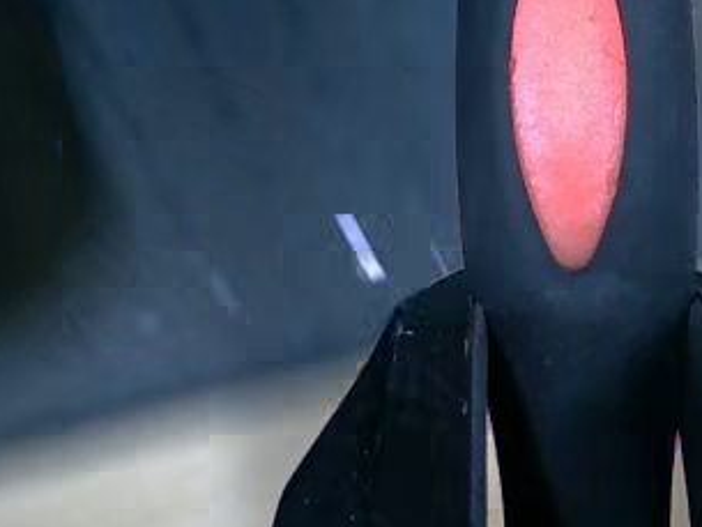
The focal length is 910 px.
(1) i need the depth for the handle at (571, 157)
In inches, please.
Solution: The depth is 3.3 in.
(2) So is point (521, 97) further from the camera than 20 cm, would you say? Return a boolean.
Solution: false
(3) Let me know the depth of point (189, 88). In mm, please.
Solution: Roughly 262 mm from the viewpoint.
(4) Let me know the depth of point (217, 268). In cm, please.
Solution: The camera is 31.5 cm from point (217, 268).
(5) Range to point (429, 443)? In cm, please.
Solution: It's roughly 7.1 cm from the lens.
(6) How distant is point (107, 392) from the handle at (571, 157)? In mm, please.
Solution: Looks like 298 mm.
